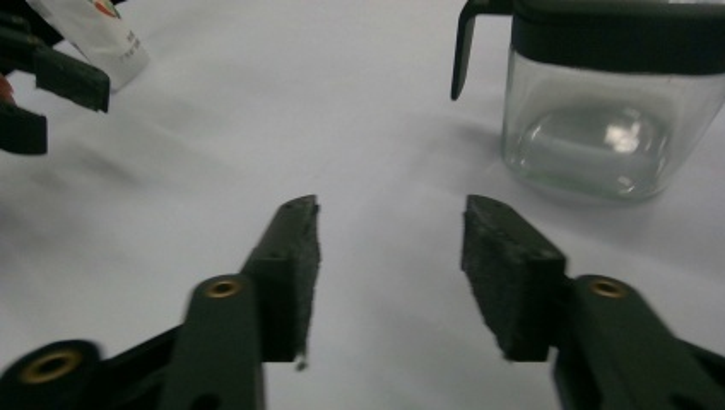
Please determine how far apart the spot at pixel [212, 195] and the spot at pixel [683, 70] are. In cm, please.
Roughly 23cm

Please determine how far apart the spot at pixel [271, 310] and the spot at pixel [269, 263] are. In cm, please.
Roughly 1cm

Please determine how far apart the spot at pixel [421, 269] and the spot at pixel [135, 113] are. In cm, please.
Roughly 28cm

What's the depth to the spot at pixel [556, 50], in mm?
Roughly 126mm

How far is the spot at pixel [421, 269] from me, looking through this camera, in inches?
Roughly 7in

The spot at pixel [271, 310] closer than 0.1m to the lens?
Yes

